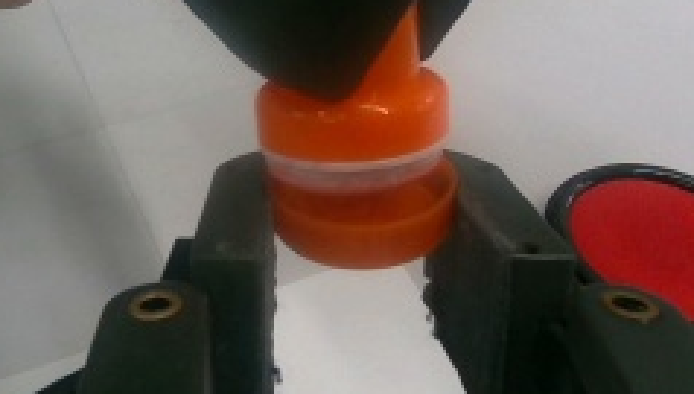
Input: What's the distance from my viewpoint to the spot at pixel [613, 121] in mm? Just the number.
Output: 253
Input: The spot at pixel [354, 191] or the spot at pixel [494, 4], which one's closer?
Output: spot at pixel [354, 191]
Input: Between the spot at pixel [217, 10] and the spot at pixel [179, 214], which is further from where the shot was taken?
Output: spot at pixel [179, 214]
Input: How far off is the spot at pixel [13, 392] from whoever took this picture in mm? Just the number.
Output: 159
Input: Please tell me the depth of the spot at pixel [505, 33] as seen from the camera. Report lengths in mm. Just the number.
Output: 294
Input: The spot at pixel [613, 121] from the spot at pixel [217, 10], distance in mm? Just the number.
Output: 216
